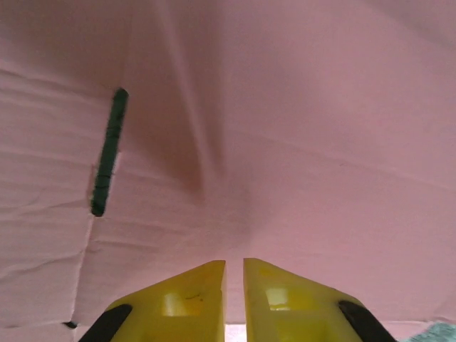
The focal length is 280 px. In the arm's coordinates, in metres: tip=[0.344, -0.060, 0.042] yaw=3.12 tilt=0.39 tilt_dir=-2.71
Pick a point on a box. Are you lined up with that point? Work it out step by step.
Box: at (306, 142)
Going straight down, the gripper lands at: (211, 234)
Offset right in the picture ~ 0.043 m
Offset up in the picture ~ 0.036 m
Picture right, in the arm's axes = (cos(yaw), sin(yaw)) = (cos(3.12), sin(3.12)) = (-1.000, 0.022)
Picture up, in the arm's axes = (-sin(yaw), cos(yaw)) = (-0.022, -1.000)
Move = offset right * picture right + offset up * picture up = 0.043 * (-1.000, 0.022) + 0.036 * (-0.022, -1.000) = (-0.044, -0.035) m
Target = tip + move = (0.344, -0.060) + (-0.044, -0.035) = (0.300, -0.095) m
Distance to move = sqrt((-0.044)**2 + (-0.035)**2) = 0.056 m
Lined up (within 0.02 m)? 0.056 >= 0.02, so no
